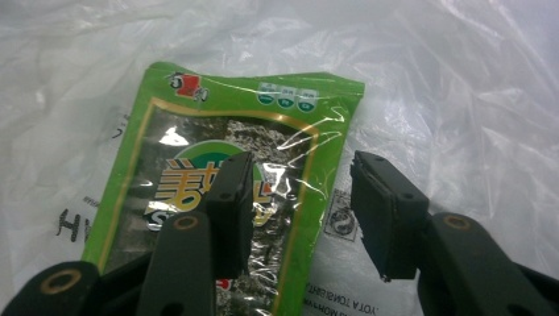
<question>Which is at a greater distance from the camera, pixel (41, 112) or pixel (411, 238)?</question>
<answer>Pixel (41, 112).</answer>
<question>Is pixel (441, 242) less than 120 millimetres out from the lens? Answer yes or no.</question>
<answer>Yes.</answer>
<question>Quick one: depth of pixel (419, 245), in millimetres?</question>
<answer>72 millimetres.</answer>
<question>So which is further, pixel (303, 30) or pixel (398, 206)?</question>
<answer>Pixel (303, 30).</answer>
